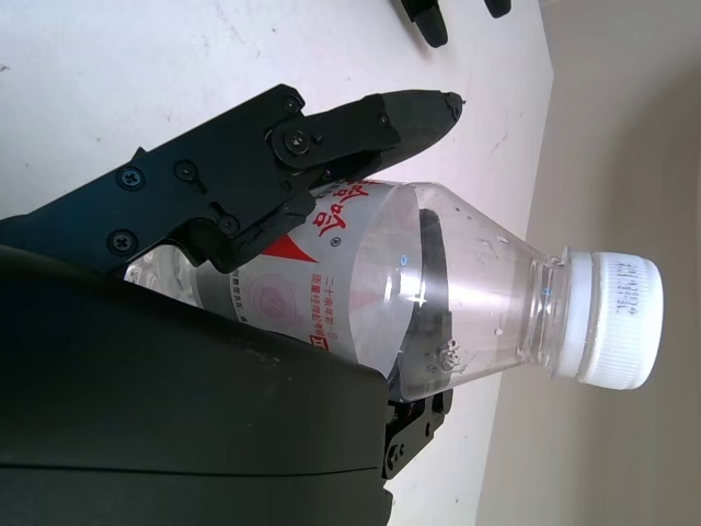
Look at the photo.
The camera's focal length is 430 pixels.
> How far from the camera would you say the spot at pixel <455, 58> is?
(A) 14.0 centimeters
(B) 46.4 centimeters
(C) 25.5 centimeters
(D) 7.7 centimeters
B
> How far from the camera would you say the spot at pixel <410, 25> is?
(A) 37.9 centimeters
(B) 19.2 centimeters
A
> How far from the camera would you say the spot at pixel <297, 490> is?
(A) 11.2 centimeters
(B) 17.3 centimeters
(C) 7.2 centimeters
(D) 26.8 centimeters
C
